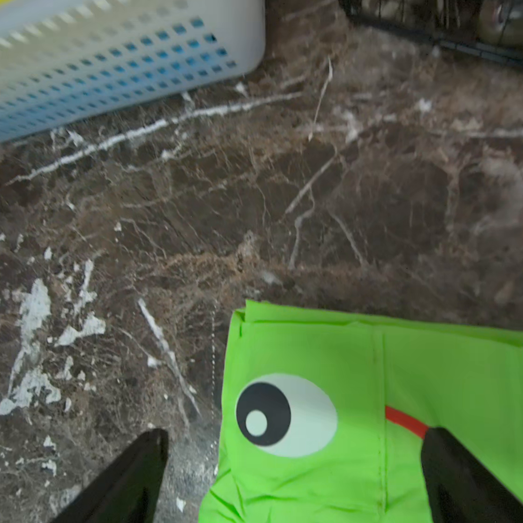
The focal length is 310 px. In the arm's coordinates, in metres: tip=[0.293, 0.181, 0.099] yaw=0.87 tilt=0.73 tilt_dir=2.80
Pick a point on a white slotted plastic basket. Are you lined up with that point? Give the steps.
White slotted plastic basket: at (63, 56)
Where the gripper would land if lowered vertically: (324, 411)
Gap right in the image ~ -0.132 m
Gap up in the image ~ 0.172 m
Image right, in the arm's axes = (cos(yaw), sin(yaw)) = (cos(0.87), sin(0.87)) = (0.645, 0.764)
Image up, in the arm's axes = (-sin(yaw), cos(yaw)) = (-0.764, 0.645)
Move = gap right * image right + gap up * image up = -0.132 * (0.645, 0.764) + 0.172 * (-0.764, 0.645) = (-0.217, 0.010) m
Goal = tip + move = (0.293, 0.181) + (-0.217, 0.010) = (0.076, 0.191) m
Length of the move = sqrt((-0.217)**2 + 0.010**2) = 0.217 m
Lined up (within 0.02 m)? 0.217 >= 0.02, so no
